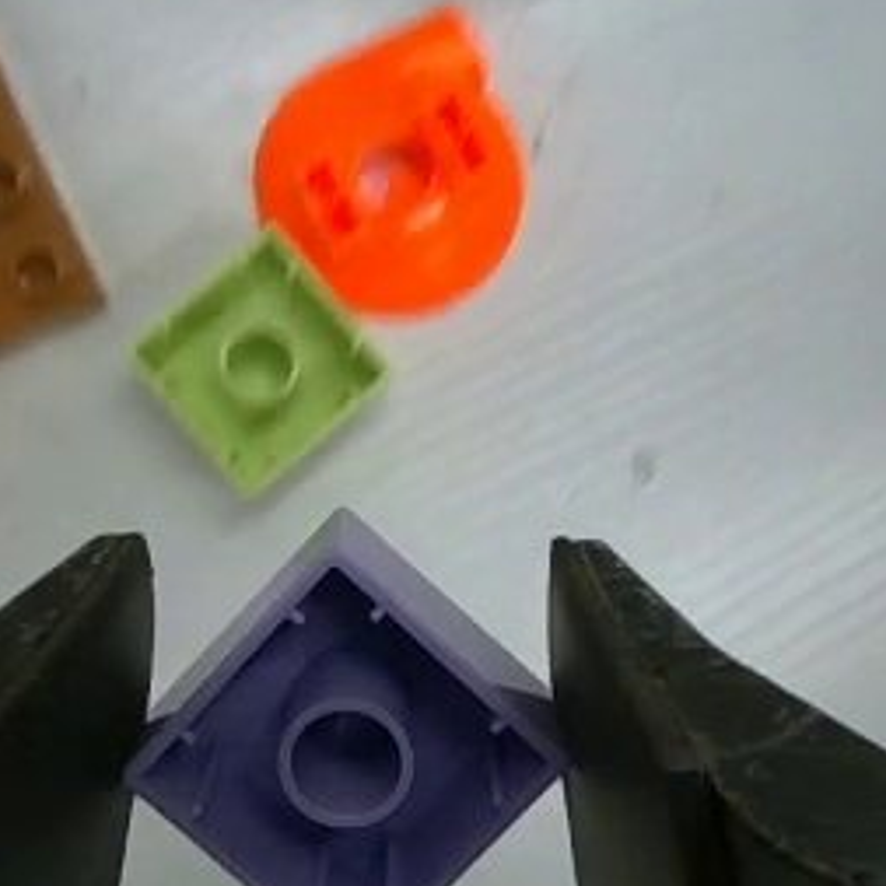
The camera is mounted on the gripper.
Which direction of camera yaw, left or right, would take the lime square lego at x=260, y=362 farther from the middle of the image?

right

Which of the lime square lego at x=260, y=362 or the purple brick at x=355, y=740 leaves more empty space between itself and the top of the image?

the purple brick

